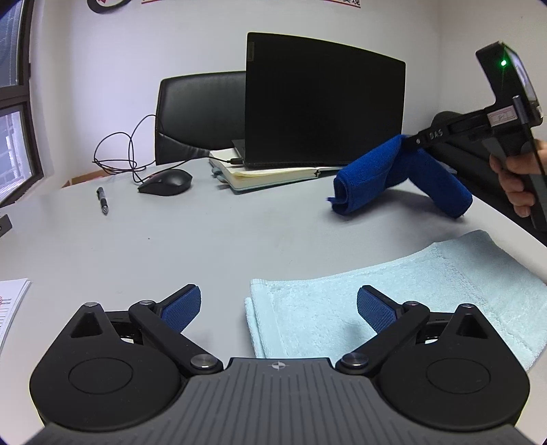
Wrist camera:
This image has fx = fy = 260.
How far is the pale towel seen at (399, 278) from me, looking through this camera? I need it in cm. about 20.3cm
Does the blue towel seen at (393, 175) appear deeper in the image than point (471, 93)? no
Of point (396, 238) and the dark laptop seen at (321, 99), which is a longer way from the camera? the dark laptop seen at (321, 99)
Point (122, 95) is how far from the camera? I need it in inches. about 49.3in
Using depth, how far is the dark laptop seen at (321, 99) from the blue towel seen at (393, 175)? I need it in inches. about 6.8in
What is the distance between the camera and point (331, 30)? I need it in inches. about 56.6in
